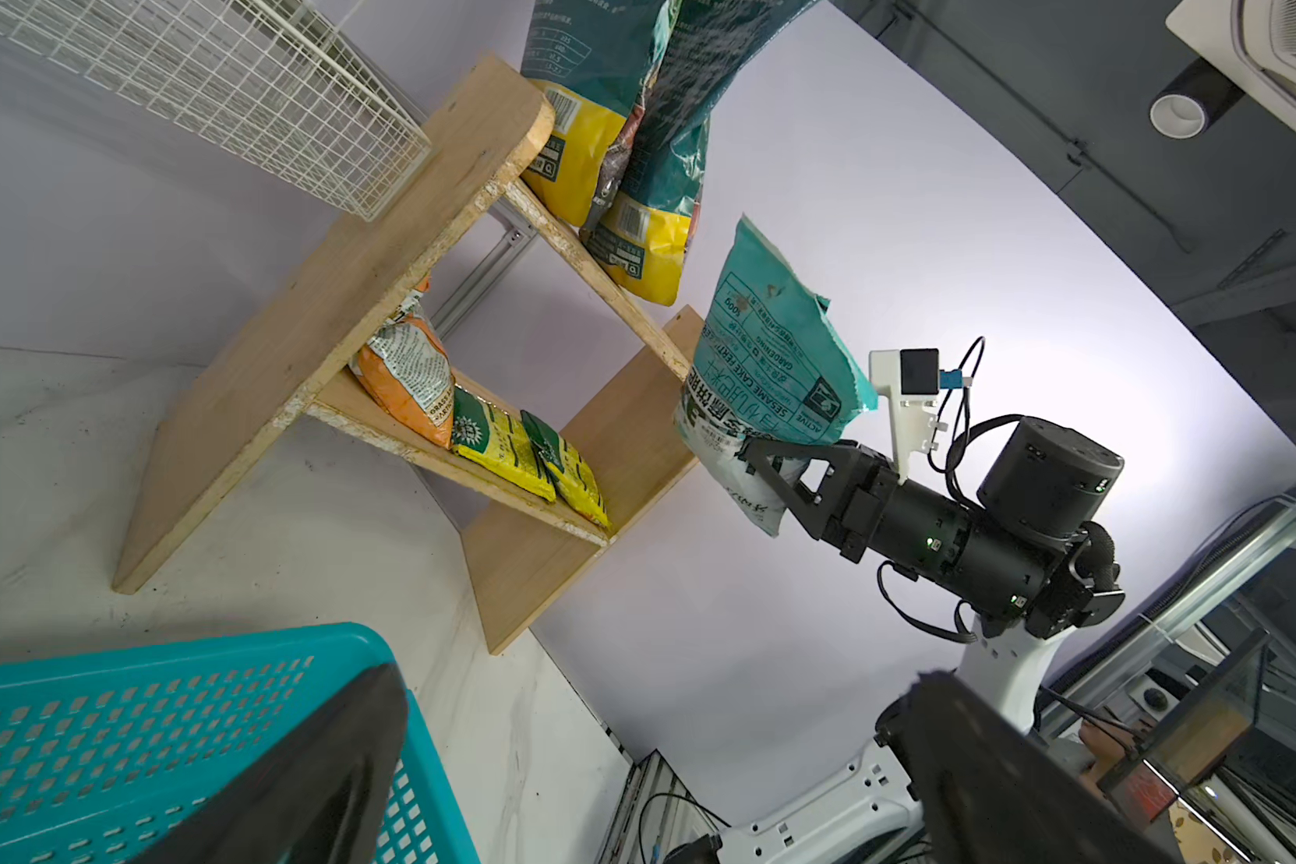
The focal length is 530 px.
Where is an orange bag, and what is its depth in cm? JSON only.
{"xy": [403, 371], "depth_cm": 44.1}
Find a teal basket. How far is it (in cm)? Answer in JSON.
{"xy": [80, 750], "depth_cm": 29.5}
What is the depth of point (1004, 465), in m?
0.345
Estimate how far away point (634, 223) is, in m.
0.459
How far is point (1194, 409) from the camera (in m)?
0.679
